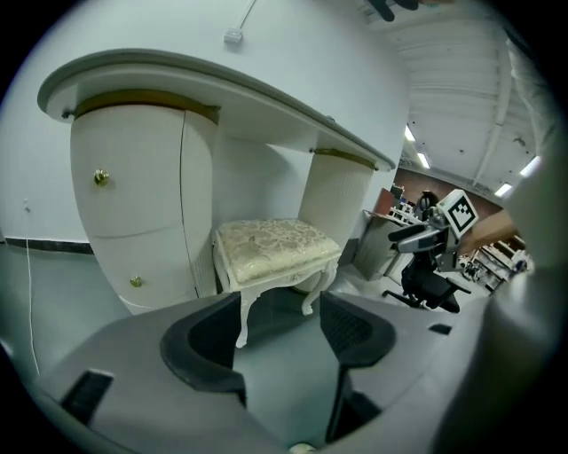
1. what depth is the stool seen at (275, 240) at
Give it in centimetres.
37.4 centimetres
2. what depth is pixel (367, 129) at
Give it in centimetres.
94.9 centimetres
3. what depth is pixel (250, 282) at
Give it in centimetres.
26.9 centimetres
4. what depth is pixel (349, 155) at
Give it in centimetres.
43.7 centimetres
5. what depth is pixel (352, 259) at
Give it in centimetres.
174.8 centimetres
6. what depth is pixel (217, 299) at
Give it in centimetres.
8.0 centimetres
